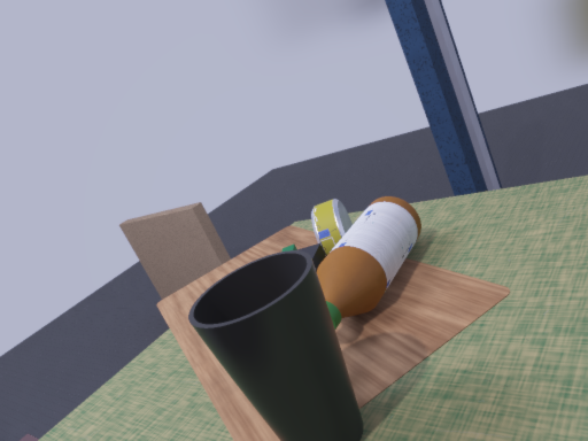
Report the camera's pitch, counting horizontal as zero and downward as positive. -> 16°
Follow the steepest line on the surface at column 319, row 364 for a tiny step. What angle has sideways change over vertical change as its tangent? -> 7°
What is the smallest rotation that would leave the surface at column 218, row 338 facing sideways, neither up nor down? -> 6°
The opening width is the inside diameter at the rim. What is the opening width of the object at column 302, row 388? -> 3.3 inches
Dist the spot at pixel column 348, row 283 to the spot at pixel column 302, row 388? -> 6.7 inches
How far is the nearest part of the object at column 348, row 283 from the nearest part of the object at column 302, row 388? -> 2.5 inches
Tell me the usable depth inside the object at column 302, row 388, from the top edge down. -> 5.1 inches
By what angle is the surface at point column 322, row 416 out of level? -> 82°
